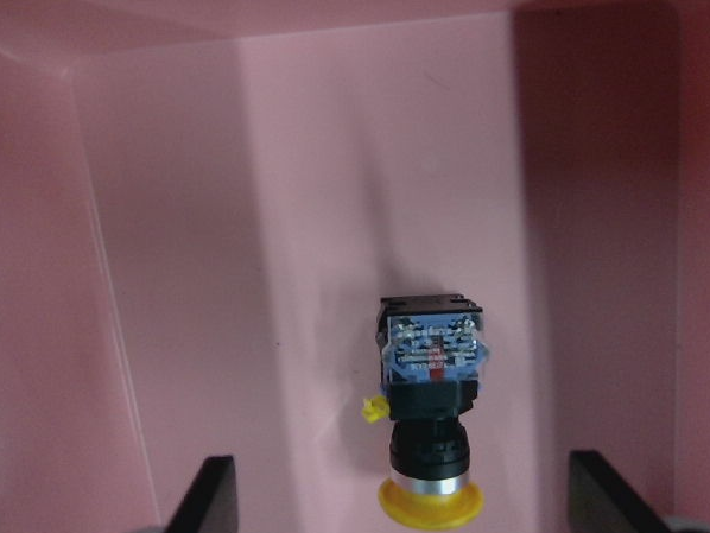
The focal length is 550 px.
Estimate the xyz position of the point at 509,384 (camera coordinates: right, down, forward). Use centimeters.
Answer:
(6.2, 4.7, 21.9)

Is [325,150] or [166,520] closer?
[325,150]

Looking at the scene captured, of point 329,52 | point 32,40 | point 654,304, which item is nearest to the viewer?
point 32,40

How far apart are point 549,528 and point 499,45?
0.195 m

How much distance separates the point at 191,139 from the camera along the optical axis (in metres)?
0.196

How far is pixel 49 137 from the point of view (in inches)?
7.04

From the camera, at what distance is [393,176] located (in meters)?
0.202

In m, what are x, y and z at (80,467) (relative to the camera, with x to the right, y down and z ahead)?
(-0.089, 0.065, 0.178)

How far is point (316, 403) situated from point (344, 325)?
0.109 feet

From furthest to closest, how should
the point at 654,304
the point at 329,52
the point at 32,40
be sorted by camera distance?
the point at 654,304 > the point at 329,52 > the point at 32,40

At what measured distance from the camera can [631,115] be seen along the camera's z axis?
20.3 cm

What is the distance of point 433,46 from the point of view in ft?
0.639

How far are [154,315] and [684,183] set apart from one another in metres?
0.205

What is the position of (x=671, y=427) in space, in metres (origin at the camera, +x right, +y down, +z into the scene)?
(0.131, 0.067, 0.226)

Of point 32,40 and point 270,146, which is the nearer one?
point 32,40

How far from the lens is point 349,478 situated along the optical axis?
22.3 cm

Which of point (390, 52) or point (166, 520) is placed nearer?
point (390, 52)

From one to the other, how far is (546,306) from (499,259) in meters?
0.027

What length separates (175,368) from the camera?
210mm

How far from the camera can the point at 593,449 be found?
226 millimetres

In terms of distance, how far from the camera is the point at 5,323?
0.488 feet

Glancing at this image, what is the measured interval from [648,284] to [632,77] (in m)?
0.078

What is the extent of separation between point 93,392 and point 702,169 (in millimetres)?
230
